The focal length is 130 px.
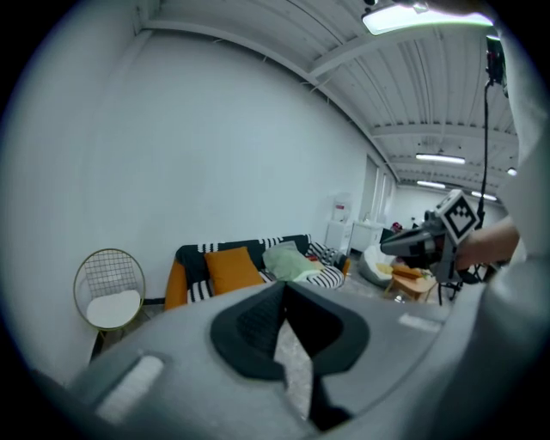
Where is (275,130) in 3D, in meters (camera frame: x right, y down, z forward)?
(-0.046, -0.982, 1.265)

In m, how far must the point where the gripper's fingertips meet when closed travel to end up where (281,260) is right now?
1.189

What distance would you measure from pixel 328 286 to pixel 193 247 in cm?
135.6

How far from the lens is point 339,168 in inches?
79.91

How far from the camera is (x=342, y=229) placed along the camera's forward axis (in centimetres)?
190.3

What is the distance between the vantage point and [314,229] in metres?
1.947

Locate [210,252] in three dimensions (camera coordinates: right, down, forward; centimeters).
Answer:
(-63.0, 30.1, 107.5)

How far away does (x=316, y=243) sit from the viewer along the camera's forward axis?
1808 millimetres

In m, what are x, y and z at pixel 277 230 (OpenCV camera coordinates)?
(-0.030, 0.140, 1.556)

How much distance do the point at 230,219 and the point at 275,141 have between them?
3.160 feet

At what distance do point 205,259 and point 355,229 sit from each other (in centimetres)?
295.6

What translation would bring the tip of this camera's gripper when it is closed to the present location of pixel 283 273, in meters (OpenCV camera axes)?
(0.025, 0.448, 1.025)

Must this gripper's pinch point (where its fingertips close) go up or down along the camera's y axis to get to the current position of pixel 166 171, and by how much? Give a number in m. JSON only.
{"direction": "up", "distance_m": 0.436}

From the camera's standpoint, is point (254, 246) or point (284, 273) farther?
point (254, 246)

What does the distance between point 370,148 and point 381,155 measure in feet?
3.327

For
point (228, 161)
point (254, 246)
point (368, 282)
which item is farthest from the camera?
point (368, 282)

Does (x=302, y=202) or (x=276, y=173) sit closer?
(x=276, y=173)

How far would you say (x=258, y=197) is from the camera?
132.9 centimetres

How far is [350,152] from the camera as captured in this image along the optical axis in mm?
2163

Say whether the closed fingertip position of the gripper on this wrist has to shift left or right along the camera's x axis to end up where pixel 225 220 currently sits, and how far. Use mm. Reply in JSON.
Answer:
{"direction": "left", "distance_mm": 524}

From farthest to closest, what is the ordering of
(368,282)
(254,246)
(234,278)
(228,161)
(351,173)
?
(351,173) > (368,282) > (254,246) > (228,161) > (234,278)

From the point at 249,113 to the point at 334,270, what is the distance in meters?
1.949

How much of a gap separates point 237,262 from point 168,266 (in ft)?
2.220

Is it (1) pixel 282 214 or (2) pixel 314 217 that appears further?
(2) pixel 314 217

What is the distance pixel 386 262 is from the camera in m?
2.012

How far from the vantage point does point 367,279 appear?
1.821 metres

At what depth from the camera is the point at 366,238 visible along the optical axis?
254.3 cm
